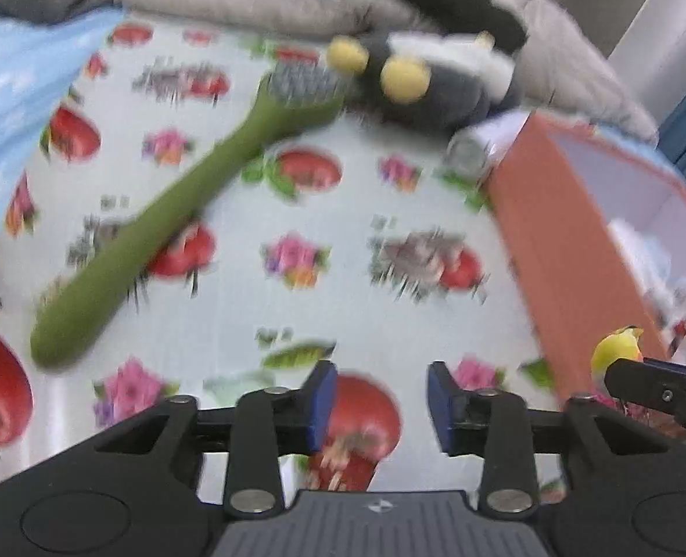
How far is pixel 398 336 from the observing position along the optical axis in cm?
33.7

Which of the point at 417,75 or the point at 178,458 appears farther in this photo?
the point at 417,75

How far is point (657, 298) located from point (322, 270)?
298mm

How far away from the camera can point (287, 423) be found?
100 mm

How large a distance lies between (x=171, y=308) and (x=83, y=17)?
56.6cm

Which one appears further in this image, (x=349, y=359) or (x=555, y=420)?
(x=349, y=359)

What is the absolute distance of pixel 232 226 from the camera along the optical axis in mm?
358

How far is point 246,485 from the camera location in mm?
66

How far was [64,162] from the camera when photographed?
12.59 inches

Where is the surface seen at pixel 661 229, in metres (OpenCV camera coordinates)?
(0.479, -0.073, 0.528)

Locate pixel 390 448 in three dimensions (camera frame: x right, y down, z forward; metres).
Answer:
(0.030, 0.114, 0.275)

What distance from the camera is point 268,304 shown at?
0.321m

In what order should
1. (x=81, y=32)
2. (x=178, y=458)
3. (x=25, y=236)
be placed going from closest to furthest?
1. (x=178, y=458)
2. (x=25, y=236)
3. (x=81, y=32)

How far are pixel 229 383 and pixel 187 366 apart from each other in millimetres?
30

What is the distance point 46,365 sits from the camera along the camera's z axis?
0.227m

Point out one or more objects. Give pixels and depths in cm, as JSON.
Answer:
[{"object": "long green plush toothbrush", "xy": [162, 219], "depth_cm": 31.2}, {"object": "open orange box", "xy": [546, 254], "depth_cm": 38.0}]

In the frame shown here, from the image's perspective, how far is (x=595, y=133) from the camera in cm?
74.7

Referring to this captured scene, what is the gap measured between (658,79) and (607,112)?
1523mm
